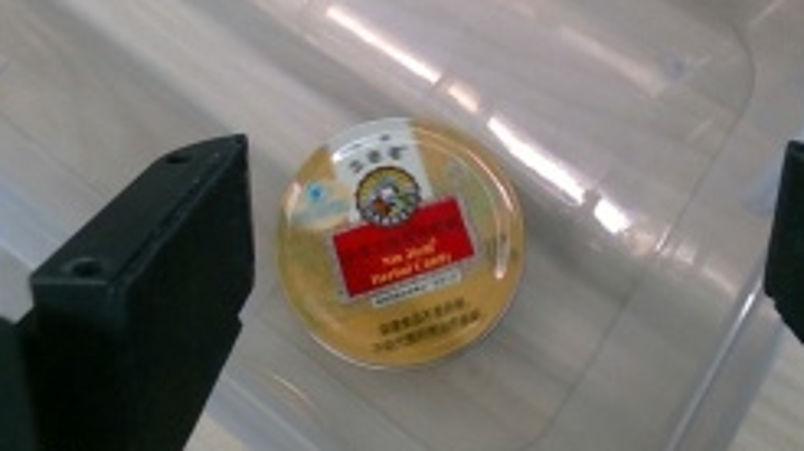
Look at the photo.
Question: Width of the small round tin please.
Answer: 6.9 centimetres

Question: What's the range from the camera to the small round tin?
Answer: 19.7 centimetres

